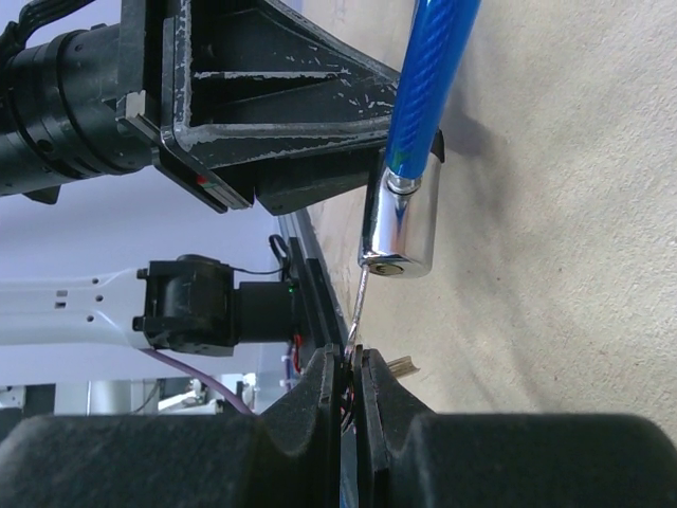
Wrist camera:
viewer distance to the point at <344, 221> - 355 mm.
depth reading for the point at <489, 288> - 163 mm.
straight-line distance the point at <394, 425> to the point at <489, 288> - 98 mm.
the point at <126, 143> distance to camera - 186 mm.
